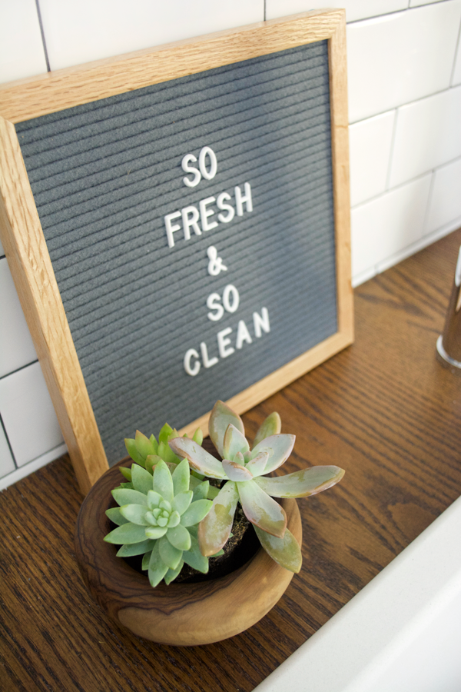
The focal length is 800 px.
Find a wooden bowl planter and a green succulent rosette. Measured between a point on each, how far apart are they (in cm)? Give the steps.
Wooden bowl planter: pixel (174, 599), depth ≈ 47.9 cm
Green succulent rosette: pixel (160, 520), depth ≈ 47.8 cm
Gap across the image ≈ 4.8 cm
Depth gap = 47.9 - 47.8 = 0.1 cm
Total distance = √(gap across the image² + depth gap²) = √(4.8² + 0.1²) = 4.8 cm
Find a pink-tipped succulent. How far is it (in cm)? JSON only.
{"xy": [252, 483], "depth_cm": 50.3}
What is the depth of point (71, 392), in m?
0.590
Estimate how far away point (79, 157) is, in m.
0.553
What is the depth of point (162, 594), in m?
0.482
